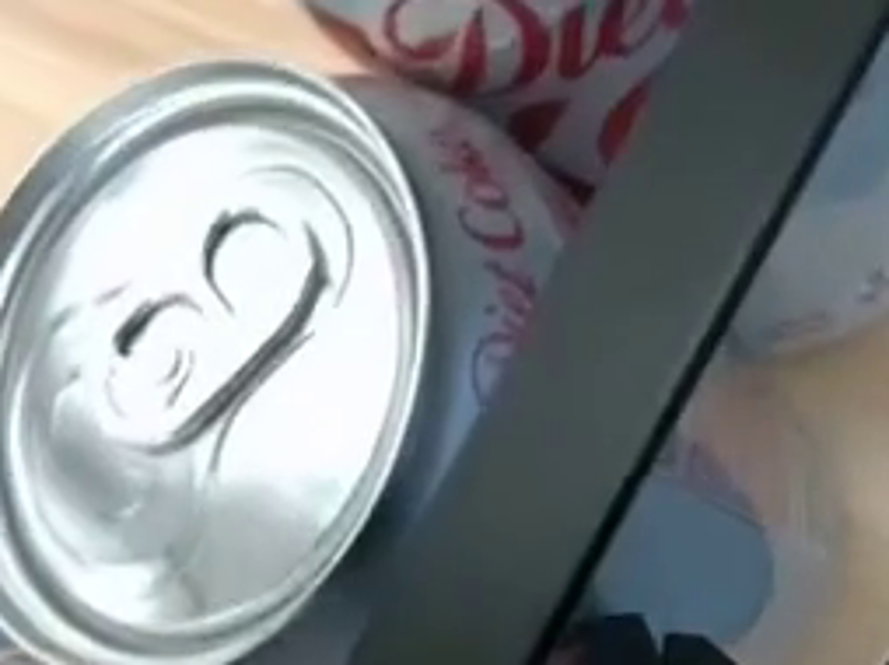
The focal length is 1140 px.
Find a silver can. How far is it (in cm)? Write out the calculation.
Position in the image: (271, 250)
Edge pixels: (45, 660), (373, 81)
Apparent span = √((373 - 45)² + (660 - 81)²) = 665 px
True span ≈ 6.0 cm
Distance from the camera = focal length × true span / apparent span = 1140 × 6.0 / 665 = 10.3 cm
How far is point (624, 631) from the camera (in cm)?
10.2
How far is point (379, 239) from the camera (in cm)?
9.7
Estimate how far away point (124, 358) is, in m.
0.103
